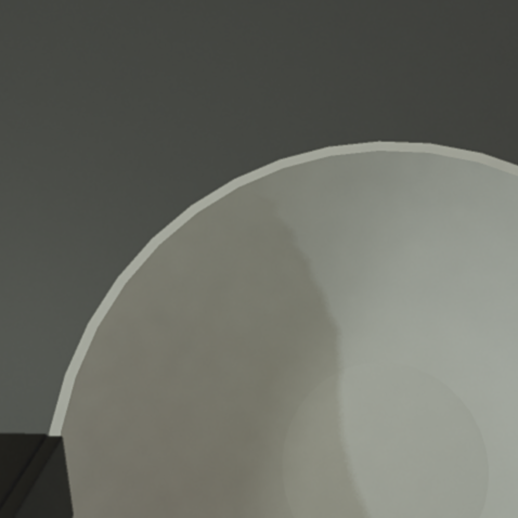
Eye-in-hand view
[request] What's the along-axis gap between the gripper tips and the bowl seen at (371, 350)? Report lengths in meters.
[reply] Approximately 0.120 m.
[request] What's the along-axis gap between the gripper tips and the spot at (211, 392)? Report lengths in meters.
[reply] Approximately 0.105 m.
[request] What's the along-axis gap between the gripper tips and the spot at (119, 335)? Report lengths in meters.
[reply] Approximately 0.087 m.
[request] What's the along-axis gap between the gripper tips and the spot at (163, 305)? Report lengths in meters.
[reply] Approximately 0.099 m.
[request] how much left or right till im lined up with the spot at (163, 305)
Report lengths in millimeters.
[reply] 62 mm left, more or less.
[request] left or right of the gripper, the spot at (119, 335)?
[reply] It's left for the spot at (119, 335).
